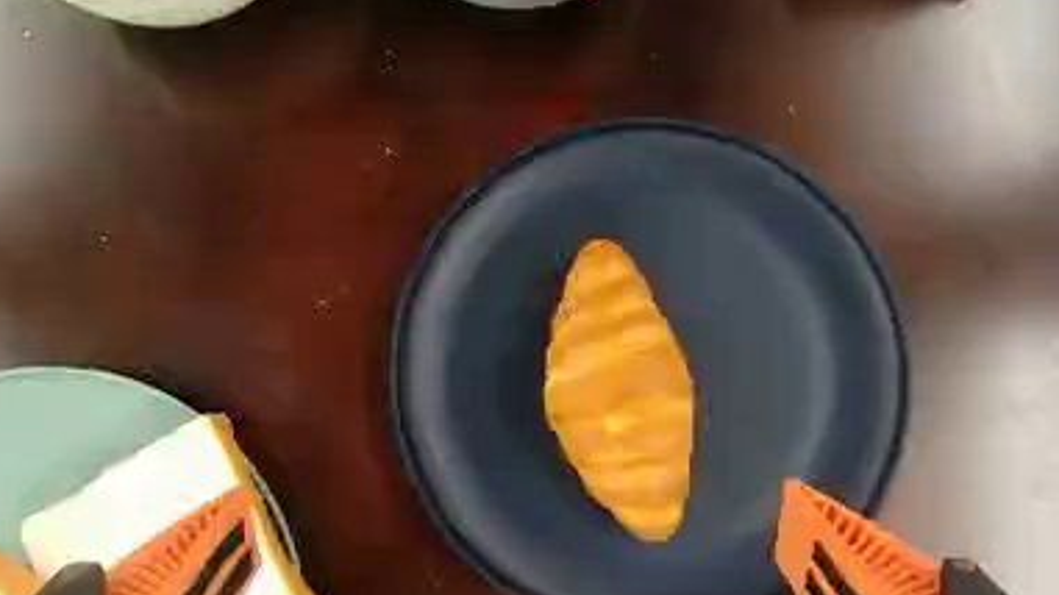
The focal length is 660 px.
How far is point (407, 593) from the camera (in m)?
0.33
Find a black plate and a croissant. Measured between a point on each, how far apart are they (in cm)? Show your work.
Black plate: at (771, 287), depth ≈ 34.5 cm
Croissant: at (615, 368), depth ≈ 29.8 cm
Difference in the image plane ≈ 9.8 cm
Depth difference = 34.5 - 29.8 = 4.7 cm
Straight-line distance = √(difference in the image plane² + depth difference²) = √(9.8² + 4.7²) = 10.9 cm
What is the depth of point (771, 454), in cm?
33.8
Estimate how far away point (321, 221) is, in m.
0.35
